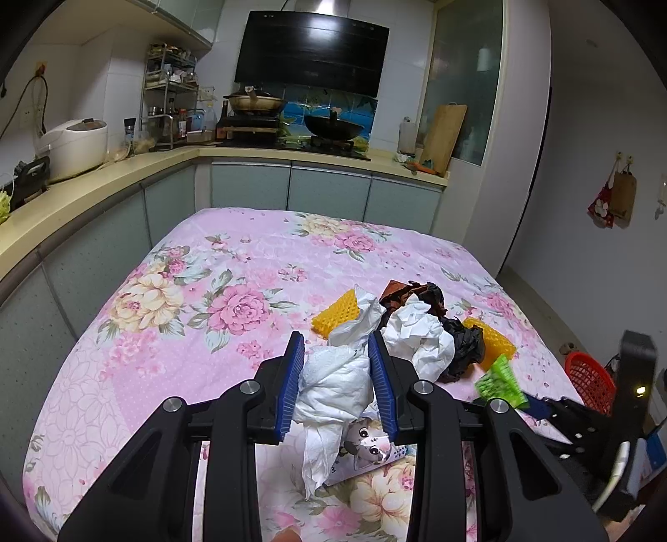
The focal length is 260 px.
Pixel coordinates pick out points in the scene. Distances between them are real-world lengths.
* **d(point column 380, row 382, point column 425, row 101):** 178.5 cm
* **measured depth of point column 380, row 382:** 8.7 cm
* **nearer item, point column 207, row 185 vs point column 425, row 101:** point column 207, row 185
* **point column 119, row 307–point column 364, row 234 distance:** 44.7 cm
* **viewer distance to point column 410, row 305:** 24.5 cm
